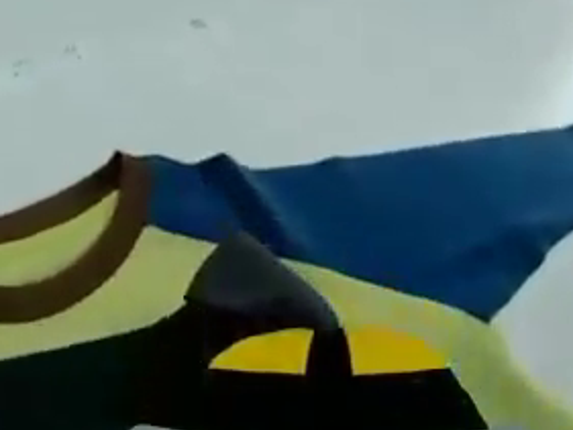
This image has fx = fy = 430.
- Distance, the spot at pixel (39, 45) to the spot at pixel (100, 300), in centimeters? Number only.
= 24.2
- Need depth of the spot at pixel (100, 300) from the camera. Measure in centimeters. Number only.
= 18.7
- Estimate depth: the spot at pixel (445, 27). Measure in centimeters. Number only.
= 48.0
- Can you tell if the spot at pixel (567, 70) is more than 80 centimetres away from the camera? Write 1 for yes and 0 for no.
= 0
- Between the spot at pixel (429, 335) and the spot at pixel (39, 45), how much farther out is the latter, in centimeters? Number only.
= 9.6
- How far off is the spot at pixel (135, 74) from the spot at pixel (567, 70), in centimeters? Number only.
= 55.2
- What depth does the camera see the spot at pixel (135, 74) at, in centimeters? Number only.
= 30.1
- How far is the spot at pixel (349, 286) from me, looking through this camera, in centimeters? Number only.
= 21.9
